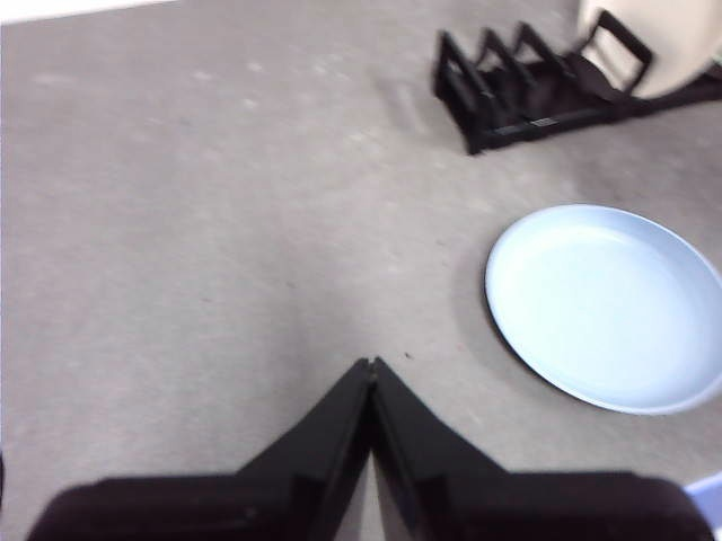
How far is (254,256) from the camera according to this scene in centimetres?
46.9

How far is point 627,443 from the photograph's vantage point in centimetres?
37.5

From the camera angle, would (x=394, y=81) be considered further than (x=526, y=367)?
Yes

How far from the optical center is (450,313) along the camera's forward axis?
436 millimetres

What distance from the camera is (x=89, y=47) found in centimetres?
65.8

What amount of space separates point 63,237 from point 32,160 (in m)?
0.125

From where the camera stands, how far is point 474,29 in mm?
688

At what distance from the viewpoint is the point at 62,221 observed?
489mm

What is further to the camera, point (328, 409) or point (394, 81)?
point (394, 81)

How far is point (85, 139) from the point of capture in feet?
1.830

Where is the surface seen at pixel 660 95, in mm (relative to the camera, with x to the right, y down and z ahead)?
(323, -196, 572)

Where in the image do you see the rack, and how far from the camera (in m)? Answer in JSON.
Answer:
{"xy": [508, 91], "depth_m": 0.573}

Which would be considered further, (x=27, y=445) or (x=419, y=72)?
(x=419, y=72)

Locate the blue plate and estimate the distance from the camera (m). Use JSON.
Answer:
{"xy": [604, 306], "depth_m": 0.435}

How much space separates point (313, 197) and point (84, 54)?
1.275 feet

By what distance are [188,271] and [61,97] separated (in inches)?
12.46

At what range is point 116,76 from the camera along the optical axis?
0.624 m

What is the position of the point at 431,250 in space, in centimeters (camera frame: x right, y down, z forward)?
(5.8, -1.9, 47.5)

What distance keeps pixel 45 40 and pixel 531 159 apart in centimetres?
63.5
